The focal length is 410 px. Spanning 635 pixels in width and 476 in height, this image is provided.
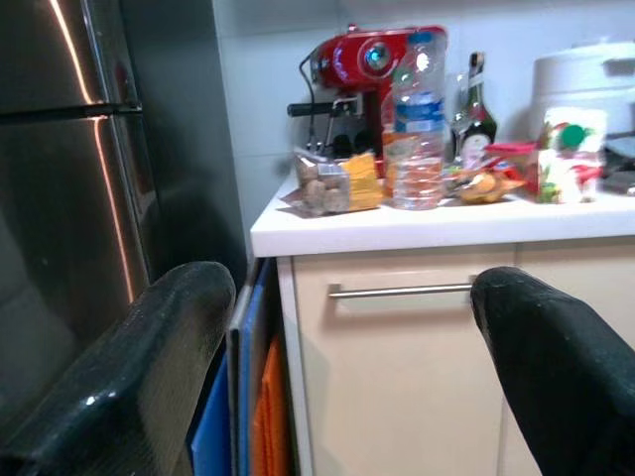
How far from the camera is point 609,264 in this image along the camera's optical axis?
0.514 meters

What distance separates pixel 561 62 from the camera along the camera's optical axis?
2.471 ft

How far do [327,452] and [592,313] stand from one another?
632 millimetres

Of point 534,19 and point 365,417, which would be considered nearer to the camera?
point 365,417

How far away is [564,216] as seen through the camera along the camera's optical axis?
0.475m

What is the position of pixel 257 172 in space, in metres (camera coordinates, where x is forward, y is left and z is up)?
(1.044, 0.166, 0.172)

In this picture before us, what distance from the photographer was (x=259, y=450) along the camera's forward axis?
1.703ft

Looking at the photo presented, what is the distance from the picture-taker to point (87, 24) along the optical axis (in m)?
0.395

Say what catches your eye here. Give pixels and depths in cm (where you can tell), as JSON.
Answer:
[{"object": "red coffee machine", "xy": [370, 61], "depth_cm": 77.1}, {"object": "water bottle", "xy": [419, 124]}]

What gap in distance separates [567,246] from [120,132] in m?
0.542

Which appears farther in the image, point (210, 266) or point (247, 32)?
point (247, 32)

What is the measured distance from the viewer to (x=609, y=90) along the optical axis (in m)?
0.738

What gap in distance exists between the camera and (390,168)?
0.524 metres

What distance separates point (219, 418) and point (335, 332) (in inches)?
6.97

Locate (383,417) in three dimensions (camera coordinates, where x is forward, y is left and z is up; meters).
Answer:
(0.593, -0.090, -0.263)

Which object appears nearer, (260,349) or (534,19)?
(260,349)

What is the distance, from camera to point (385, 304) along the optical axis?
1.726ft
